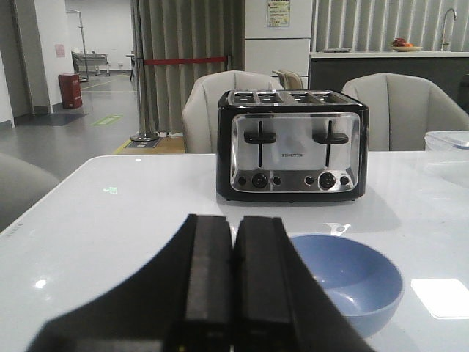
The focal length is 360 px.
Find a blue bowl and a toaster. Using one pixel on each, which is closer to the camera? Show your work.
Blue bowl: pixel (360, 280), depth ≈ 40.0 cm
Toaster: pixel (292, 146), depth ≈ 61.2 cm
Comparison: 40.0 < 61.2
Closer: blue bowl
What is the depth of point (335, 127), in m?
0.603
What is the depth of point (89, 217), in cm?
59.9
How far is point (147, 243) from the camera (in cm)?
52.1
